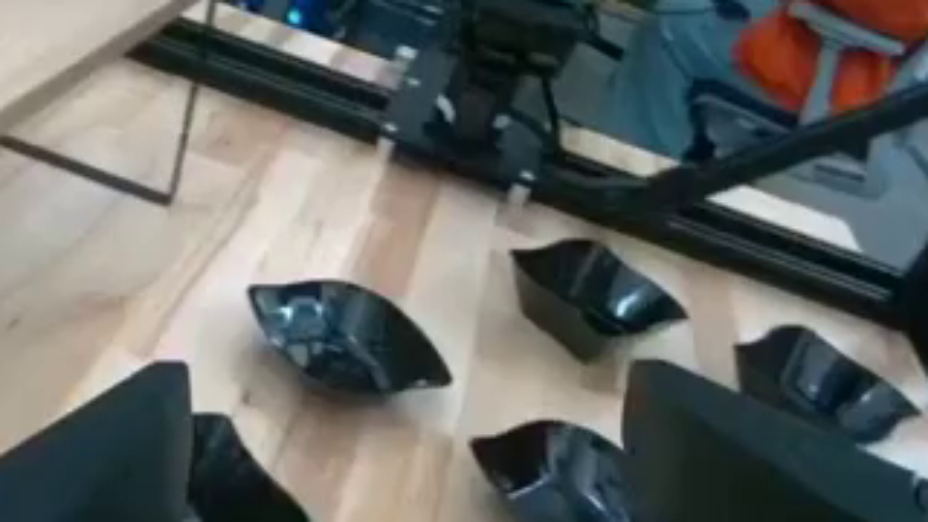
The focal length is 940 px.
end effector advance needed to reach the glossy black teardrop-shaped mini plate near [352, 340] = 350 mm.
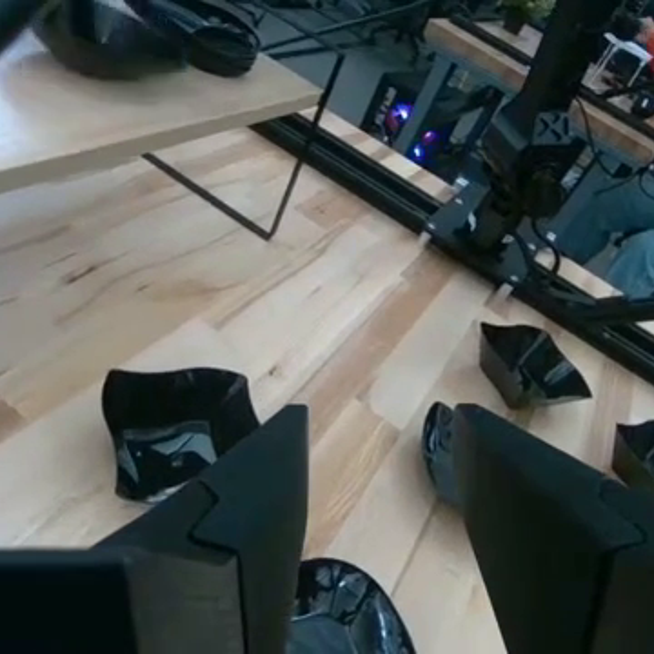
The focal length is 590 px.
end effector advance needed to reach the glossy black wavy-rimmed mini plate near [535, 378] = 372 mm.
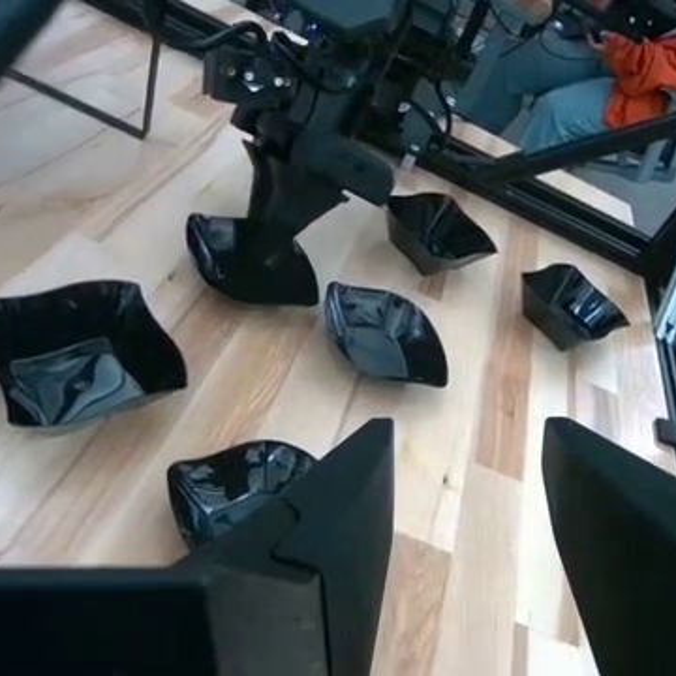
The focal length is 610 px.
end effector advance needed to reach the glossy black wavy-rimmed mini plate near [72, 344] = 230 mm.
